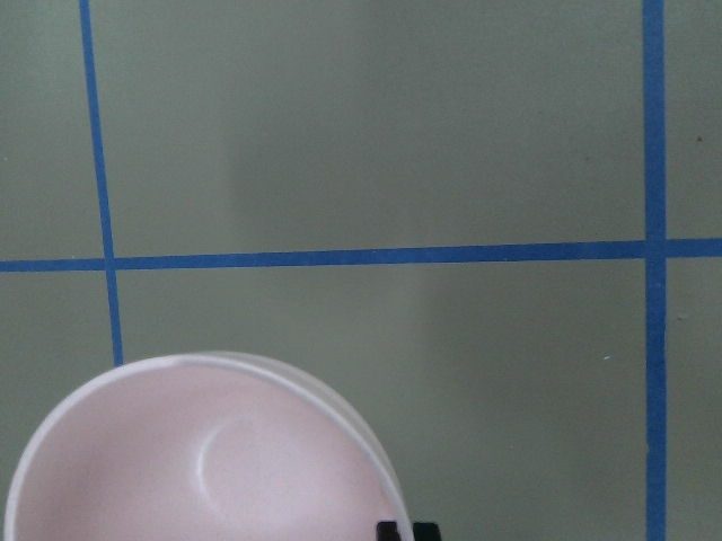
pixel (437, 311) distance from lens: 332 mm
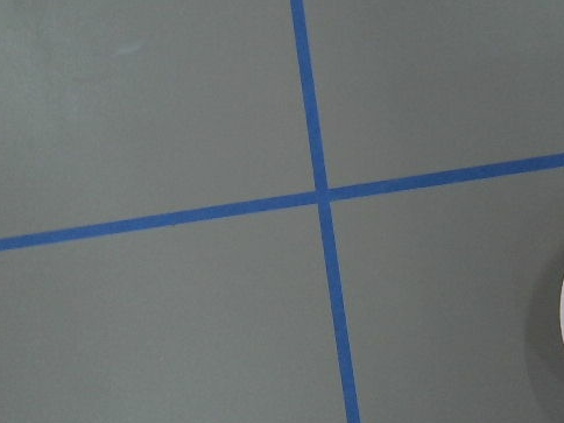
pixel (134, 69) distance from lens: 449 mm
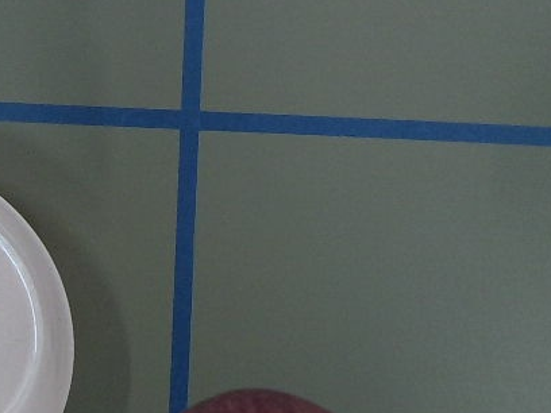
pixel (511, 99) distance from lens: 342 mm
